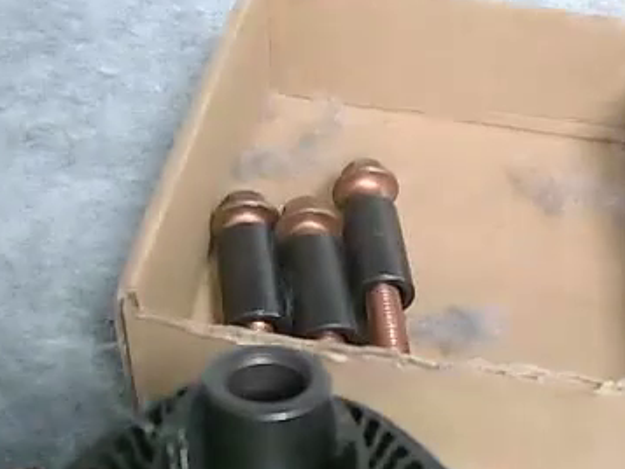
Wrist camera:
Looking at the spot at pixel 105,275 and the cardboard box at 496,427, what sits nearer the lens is the cardboard box at 496,427.
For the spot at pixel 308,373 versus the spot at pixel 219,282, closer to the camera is the spot at pixel 308,373.
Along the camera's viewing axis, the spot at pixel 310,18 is 28.3 cm out.
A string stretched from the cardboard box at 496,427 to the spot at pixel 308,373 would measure 7.8 cm.
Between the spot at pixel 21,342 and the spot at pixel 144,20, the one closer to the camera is the spot at pixel 21,342.
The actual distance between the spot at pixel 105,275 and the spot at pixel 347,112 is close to 11.7 cm.
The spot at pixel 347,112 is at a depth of 30.3 cm.
